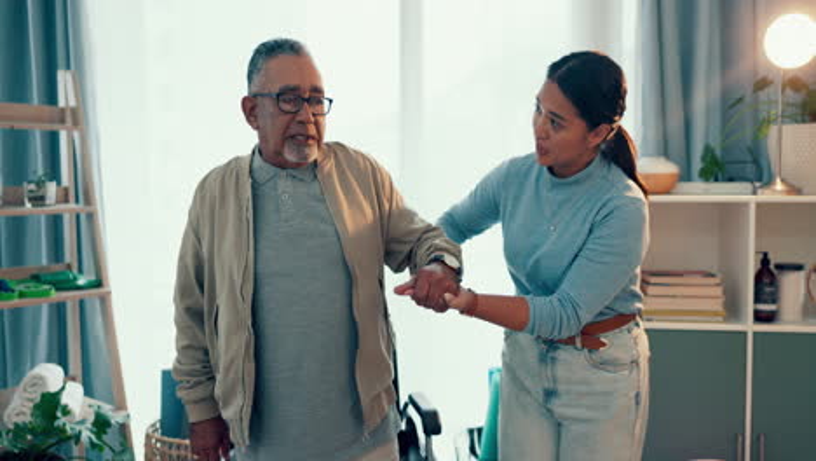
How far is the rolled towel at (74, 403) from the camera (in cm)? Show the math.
Edges: (72, 380), (72, 421)
Actual span ≈ 13.0 cm
Apparent span = 421 − 380 = 41 px
Focal length ≈ 670 px
Depth = focal length × actual span / apparent span = 670 × 13.0 / 41 = 212.4 cm
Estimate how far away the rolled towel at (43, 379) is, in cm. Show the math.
Edges: (14, 395), (65, 373)
Actual span ≈ 17.8 cm
Apparent span = √((65 − 14)² + (395 − 373)²) = 56 px
Depth = focal length × actual span / apparent span = 670 × 17.8 / 56 = 213.0 cm
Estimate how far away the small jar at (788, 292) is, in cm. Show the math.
Edges: (790, 262), (790, 322)
Actual span ≈ 21.0 cm
Apparent span = 322 − 262 = 60 px
Depth = focal length × actual span / apparent span = 670 × 21.0 / 60 = 234.5 cm
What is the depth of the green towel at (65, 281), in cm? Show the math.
Edges: (30, 279), (101, 279)
Actual span ≈ 24.5 cm
Apparent span = 101 − 30 = 71 px
Depth = focal length × actual span / apparent span = 670 × 24.5 / 71 = 231.2 cm
